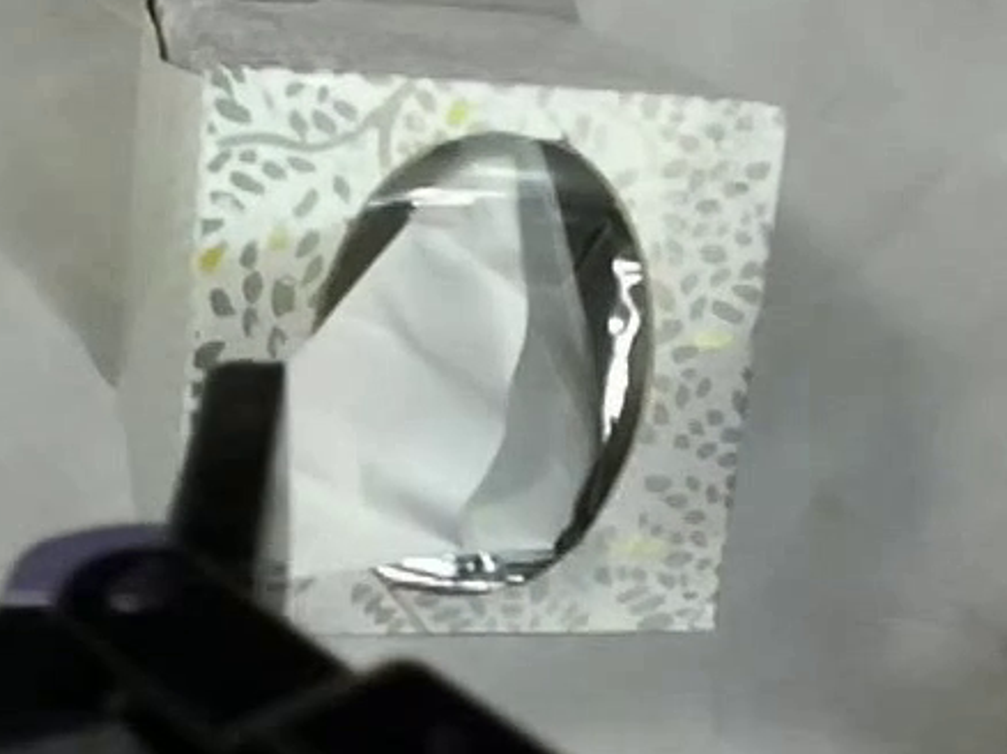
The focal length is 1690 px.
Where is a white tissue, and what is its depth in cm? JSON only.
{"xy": [447, 398], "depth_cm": 29.1}
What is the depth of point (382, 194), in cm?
30.4
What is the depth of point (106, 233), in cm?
42.8
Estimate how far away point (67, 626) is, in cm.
11.1
